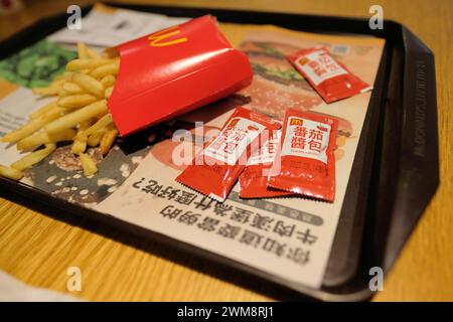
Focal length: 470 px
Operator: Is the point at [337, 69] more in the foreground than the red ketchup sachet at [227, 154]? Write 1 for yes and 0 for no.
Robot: 0
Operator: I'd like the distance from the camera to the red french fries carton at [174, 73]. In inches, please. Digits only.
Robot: 14.3
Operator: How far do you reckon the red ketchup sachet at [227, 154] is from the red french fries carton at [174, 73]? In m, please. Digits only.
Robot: 0.077
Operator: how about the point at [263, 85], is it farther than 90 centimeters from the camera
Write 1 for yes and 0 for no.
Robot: 0
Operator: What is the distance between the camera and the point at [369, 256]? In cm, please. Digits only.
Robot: 28.6
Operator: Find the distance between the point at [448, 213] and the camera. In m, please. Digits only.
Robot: 0.311
